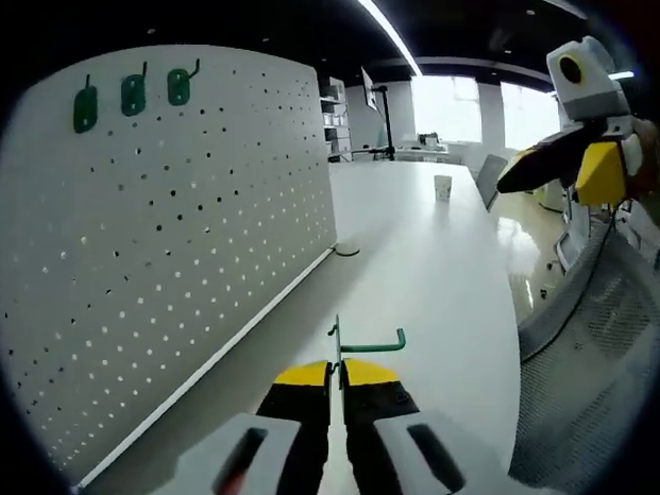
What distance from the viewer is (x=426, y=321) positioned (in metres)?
0.262

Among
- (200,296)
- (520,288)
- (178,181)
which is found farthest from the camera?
(520,288)

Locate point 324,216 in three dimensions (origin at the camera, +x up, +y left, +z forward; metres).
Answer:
(0.059, 0.010, 0.425)

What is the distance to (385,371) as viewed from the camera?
0.083 m

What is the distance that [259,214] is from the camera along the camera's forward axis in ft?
0.924

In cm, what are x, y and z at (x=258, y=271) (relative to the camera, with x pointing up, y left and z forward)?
(-3.2, 9.6, 29.3)

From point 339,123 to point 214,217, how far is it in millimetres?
4494

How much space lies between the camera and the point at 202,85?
16.3cm

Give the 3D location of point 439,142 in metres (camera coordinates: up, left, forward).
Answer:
(2.003, -2.063, 3.580)

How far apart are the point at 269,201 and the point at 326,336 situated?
0.628ft

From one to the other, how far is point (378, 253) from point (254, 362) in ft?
0.982

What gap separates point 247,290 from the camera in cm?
27.9

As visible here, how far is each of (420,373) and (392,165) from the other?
1.561 meters

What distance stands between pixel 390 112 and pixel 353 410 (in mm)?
6121

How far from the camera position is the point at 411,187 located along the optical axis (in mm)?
891

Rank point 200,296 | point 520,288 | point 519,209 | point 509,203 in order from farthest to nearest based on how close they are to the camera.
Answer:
point 509,203
point 519,209
point 520,288
point 200,296

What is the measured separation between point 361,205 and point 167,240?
0.609 m

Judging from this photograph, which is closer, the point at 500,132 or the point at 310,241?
the point at 310,241

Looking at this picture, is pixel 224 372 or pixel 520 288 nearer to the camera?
pixel 224 372

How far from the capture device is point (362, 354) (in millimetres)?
235

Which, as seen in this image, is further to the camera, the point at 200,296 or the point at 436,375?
the point at 200,296

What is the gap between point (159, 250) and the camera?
0.553ft

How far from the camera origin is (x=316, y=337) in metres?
0.266
